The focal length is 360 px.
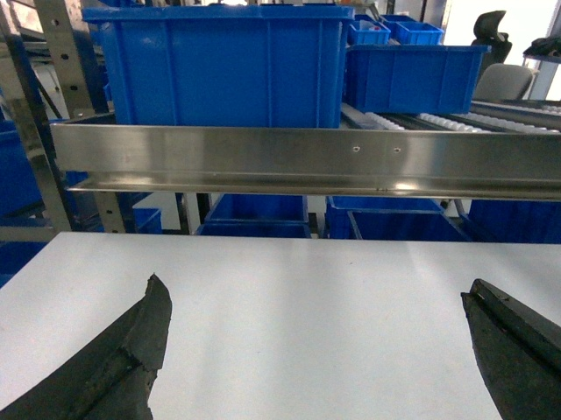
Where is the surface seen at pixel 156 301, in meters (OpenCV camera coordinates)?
(-0.033, 0.021, 0.088)

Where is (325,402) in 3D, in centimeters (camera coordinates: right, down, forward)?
(3.7, 18.2, 34.4)

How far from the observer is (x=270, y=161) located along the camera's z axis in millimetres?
502

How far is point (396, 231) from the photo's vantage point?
4.057ft

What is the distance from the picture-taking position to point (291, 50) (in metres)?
0.459

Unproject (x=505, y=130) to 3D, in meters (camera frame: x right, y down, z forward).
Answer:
(0.466, -0.187, 0.751)

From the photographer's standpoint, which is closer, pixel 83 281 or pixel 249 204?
pixel 83 281

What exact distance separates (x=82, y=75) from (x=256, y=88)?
0.321 m

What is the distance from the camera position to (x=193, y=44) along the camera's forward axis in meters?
0.462

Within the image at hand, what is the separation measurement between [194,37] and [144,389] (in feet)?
1.556

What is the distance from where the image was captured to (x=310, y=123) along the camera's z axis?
1.641ft

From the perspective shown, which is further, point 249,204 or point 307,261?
point 249,204

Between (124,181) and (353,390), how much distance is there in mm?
445

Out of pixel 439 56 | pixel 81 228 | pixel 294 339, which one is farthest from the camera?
pixel 439 56

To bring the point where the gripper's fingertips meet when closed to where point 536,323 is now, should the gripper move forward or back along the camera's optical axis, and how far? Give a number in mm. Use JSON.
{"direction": "back", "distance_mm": 23}

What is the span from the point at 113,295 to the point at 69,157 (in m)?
0.222

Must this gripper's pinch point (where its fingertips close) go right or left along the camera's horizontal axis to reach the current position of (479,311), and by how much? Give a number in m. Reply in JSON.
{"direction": "right", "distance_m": 0.043}

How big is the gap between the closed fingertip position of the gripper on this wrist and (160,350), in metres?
0.044

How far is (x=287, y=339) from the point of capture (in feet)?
1.346

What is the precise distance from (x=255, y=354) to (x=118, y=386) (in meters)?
0.339

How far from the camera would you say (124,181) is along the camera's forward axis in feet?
1.819

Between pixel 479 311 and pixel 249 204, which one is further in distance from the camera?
pixel 249 204

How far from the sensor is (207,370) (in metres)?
0.372

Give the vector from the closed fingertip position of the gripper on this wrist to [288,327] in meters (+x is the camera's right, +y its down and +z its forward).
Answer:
(-0.008, 0.111, 0.326)

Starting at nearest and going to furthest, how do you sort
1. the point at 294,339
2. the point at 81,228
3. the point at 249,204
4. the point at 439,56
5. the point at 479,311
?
the point at 479,311 → the point at 294,339 → the point at 81,228 → the point at 439,56 → the point at 249,204

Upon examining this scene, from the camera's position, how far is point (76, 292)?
0.473 metres

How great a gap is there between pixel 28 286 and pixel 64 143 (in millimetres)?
210
